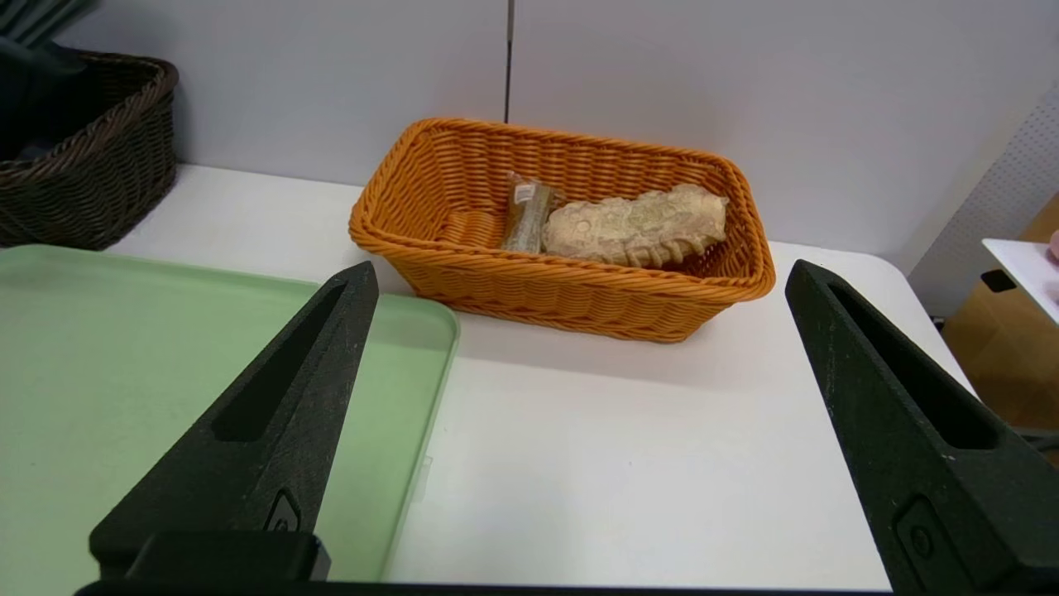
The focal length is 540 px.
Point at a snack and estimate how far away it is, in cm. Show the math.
Location: (641, 233)
Opposite edges: (545, 246), (725, 216)
Span in pixels = √((725 - 545)² + (246 - 216)²) = 182 px
Actual span ≈ 14.2 cm
Depth = focal length · actual span / span in pixels = 540 · 14.2 / 182 = 42.1 cm
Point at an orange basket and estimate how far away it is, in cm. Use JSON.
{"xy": [432, 205], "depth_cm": 48.7}
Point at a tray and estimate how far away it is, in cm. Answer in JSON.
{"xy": [134, 334], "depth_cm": 39.1}
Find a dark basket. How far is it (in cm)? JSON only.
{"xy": [79, 195], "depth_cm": 40.9}
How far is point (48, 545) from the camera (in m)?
0.282
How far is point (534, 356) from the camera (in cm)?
40.9
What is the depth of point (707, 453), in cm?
36.1
